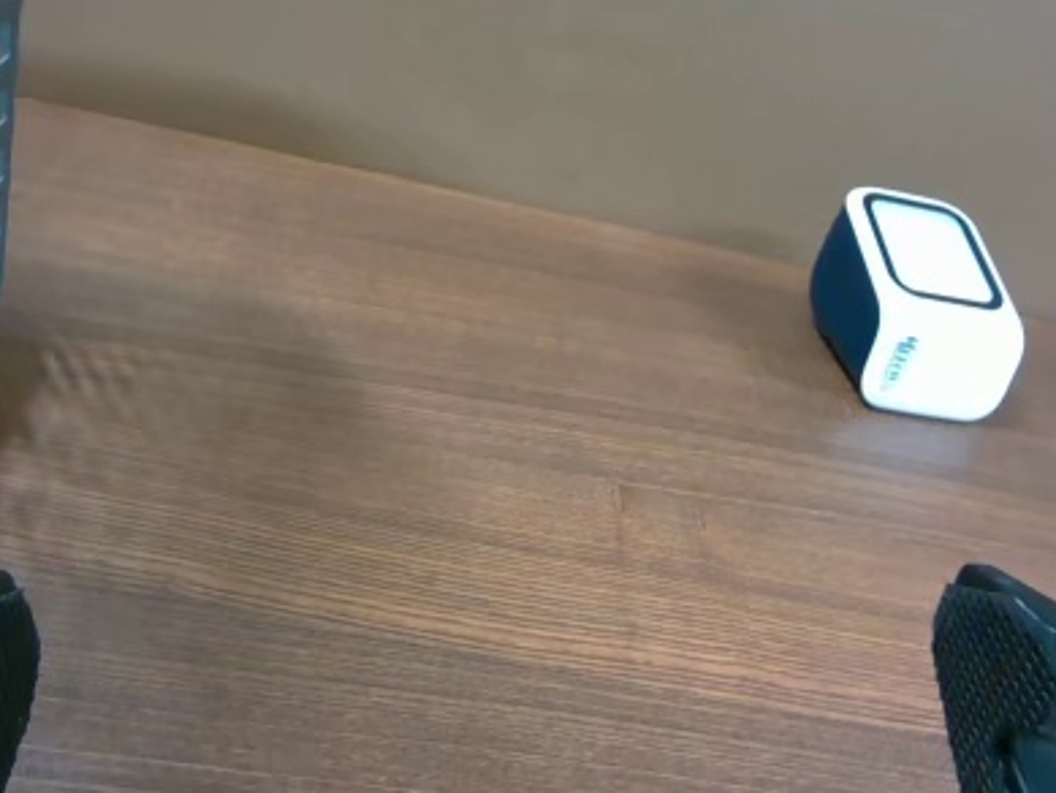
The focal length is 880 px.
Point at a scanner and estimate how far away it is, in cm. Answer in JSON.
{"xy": [918, 305], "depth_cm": 47.5}
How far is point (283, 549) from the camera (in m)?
0.321
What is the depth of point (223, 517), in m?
0.327
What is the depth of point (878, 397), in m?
0.488
